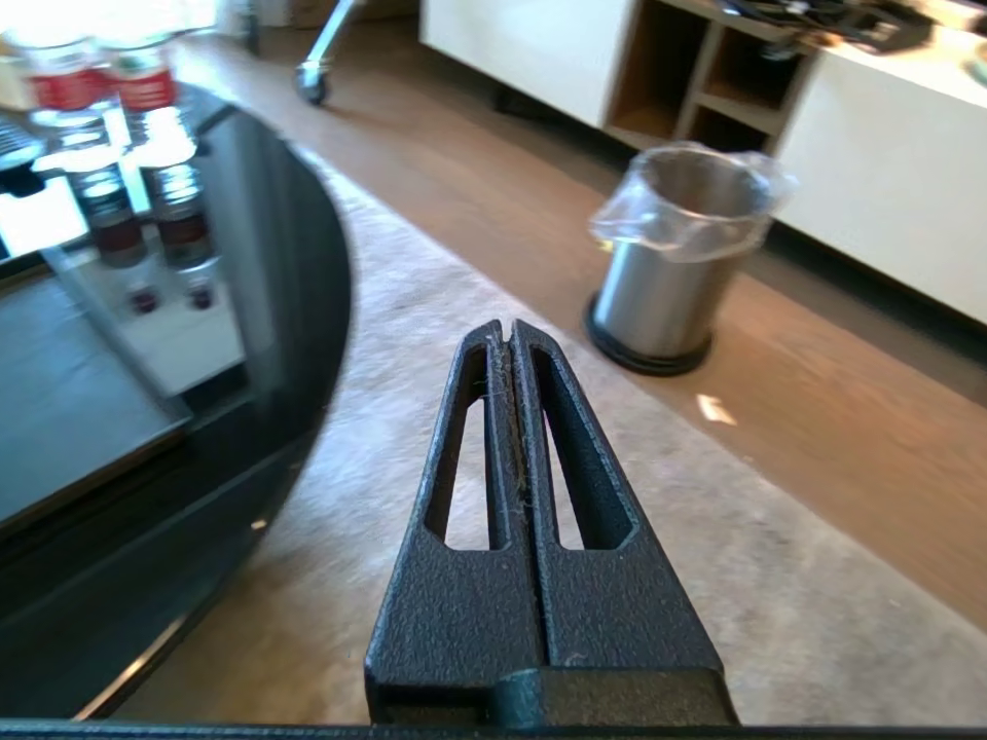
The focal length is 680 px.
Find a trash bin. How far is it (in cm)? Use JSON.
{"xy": [683, 219], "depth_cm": 91.4}
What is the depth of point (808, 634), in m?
0.846
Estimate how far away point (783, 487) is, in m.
0.998
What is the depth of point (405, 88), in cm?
183.6
